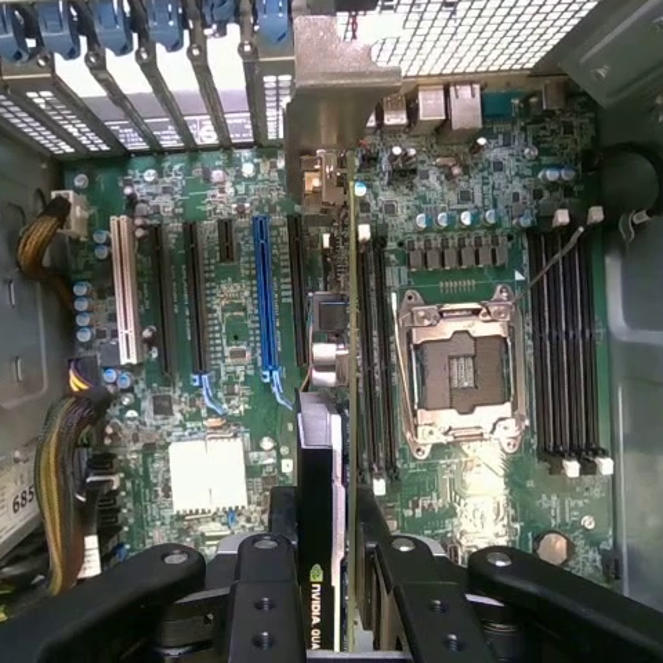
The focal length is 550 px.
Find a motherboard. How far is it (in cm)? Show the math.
Location: (192, 314)
Opposite edges: (75, 354), (606, 335)
Span in the image = √((606 - 75)² + (354 - 335)²) = 531 px
True span ≈ 31.9 cm
Depth = focal length × true span / span in the image = 550 × 31.9 / 531 = 33.0 cm
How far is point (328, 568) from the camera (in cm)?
13.5
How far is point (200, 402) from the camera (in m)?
0.329
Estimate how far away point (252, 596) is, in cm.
9.0
